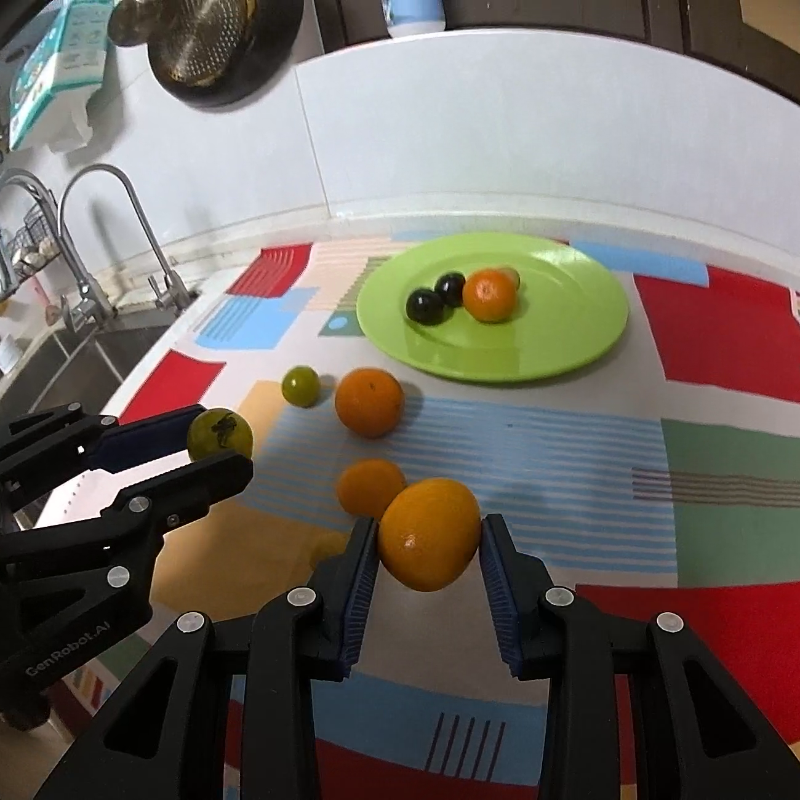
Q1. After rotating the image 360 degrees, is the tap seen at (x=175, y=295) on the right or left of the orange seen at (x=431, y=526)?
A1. Left.

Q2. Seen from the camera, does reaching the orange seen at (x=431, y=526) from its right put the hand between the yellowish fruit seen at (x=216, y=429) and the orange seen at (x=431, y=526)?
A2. No.

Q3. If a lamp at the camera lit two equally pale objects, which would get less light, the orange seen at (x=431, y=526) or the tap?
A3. The tap.

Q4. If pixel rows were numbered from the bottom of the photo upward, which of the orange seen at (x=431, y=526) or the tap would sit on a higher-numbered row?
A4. The tap.

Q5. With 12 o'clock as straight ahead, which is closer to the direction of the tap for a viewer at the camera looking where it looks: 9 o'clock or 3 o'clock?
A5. 9 o'clock.

